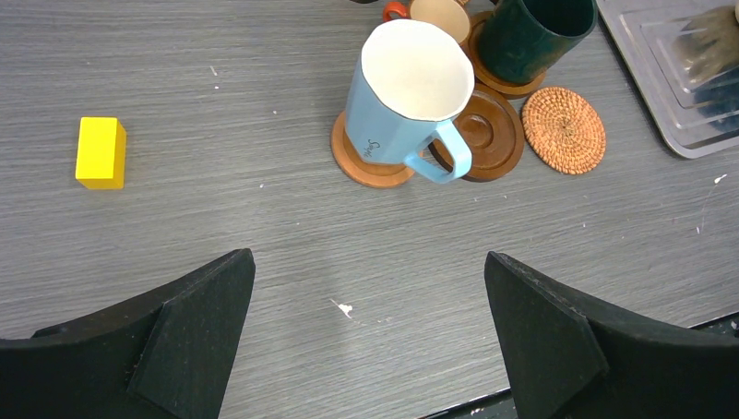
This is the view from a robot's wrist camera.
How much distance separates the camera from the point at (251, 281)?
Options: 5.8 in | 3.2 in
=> 5.8 in
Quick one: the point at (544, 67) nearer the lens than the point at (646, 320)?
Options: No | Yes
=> No
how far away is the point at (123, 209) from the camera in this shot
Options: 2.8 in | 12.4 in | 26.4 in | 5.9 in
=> 12.4 in
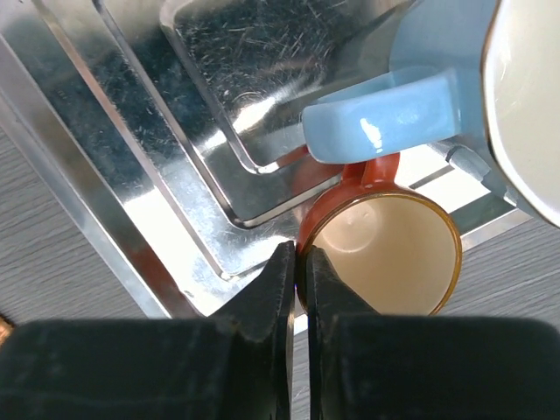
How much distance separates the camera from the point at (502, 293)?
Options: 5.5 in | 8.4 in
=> 8.4 in
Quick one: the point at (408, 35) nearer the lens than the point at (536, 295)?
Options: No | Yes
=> Yes
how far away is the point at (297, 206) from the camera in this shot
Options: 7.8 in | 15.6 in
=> 7.8 in
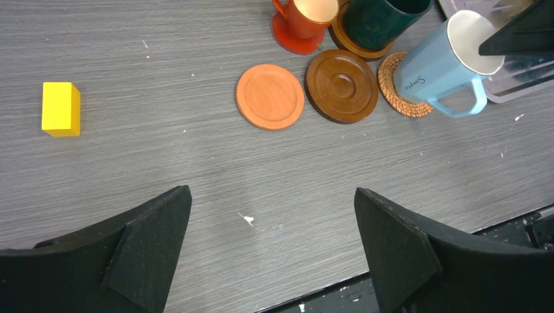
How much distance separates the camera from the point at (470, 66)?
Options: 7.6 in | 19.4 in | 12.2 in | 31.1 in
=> 12.2 in
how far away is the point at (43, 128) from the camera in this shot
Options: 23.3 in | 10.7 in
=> 10.7 in
